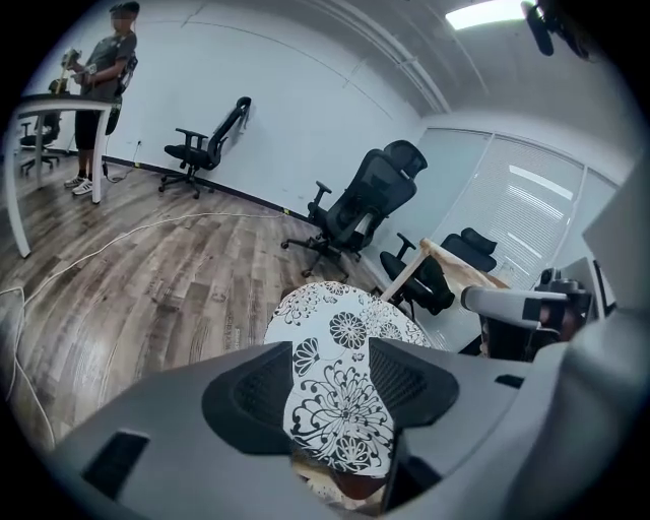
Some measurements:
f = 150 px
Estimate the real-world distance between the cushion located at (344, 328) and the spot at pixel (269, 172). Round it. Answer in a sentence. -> In the real scene, the cushion located at (344, 328) and the spot at pixel (269, 172) are separated by 85 inches, point to point.
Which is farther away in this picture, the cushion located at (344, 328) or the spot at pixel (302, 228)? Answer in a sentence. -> Comparing the spot at pixel (302, 228) and the cushion located at (344, 328), the more distant object is the spot at pixel (302, 228).
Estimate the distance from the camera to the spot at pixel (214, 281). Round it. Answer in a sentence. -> Seen from the camera, the spot at pixel (214, 281) lies at a depth of 27 inches.
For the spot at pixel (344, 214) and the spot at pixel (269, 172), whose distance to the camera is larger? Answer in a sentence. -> Between the spot at pixel (344, 214) and the spot at pixel (269, 172), the one lying at greater depth is the spot at pixel (269, 172).
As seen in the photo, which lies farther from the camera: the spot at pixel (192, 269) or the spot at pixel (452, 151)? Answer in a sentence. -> Looking at the spot at pixel (192, 269) and the spot at pixel (452, 151), the one further back is the spot at pixel (452, 151).
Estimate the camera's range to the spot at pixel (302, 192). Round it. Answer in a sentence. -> In camera coordinates, the spot at pixel (302, 192) has a depth of 82 inches.
